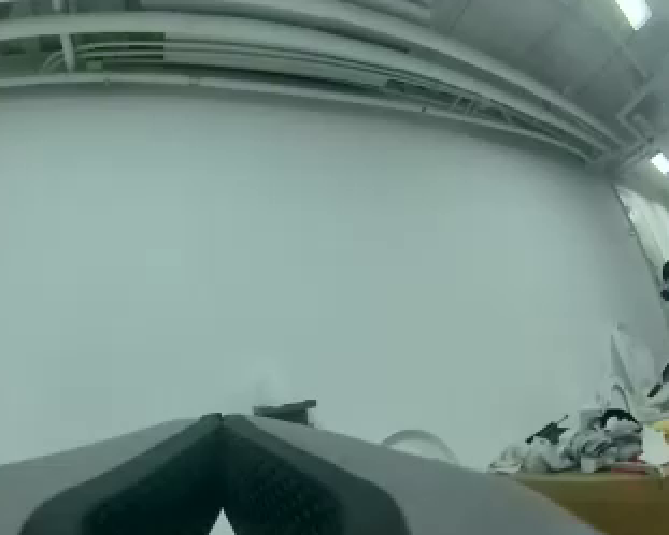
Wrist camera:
please estimate depth for point x=115, y=276
3.0 feet.
For this image, determine the depth of point x=218, y=59.
4.6 feet.
Order point x=52, y=372 and point x=297, y=89 by distance to the camera: which is closest?
Point x=52, y=372.
